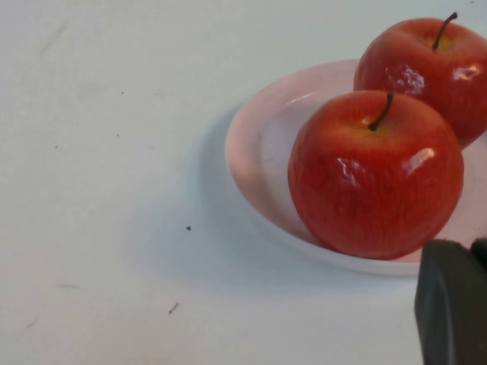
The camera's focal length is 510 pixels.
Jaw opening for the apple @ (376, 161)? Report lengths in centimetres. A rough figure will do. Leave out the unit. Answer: 8
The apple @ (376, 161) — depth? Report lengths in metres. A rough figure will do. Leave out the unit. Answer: 0.21
